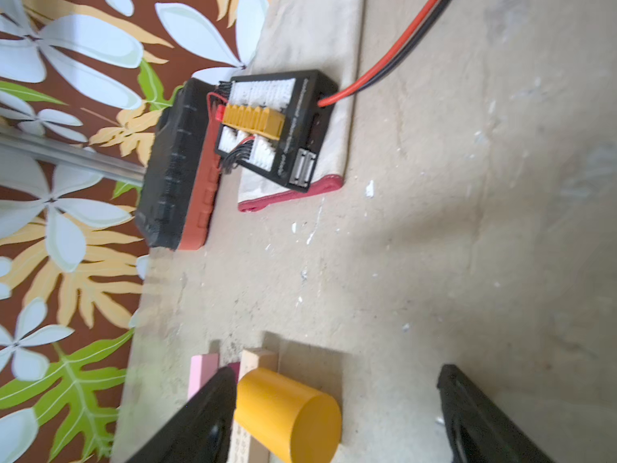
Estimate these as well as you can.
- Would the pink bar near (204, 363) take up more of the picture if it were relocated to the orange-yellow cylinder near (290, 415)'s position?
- yes
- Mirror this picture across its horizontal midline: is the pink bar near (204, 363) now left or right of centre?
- left
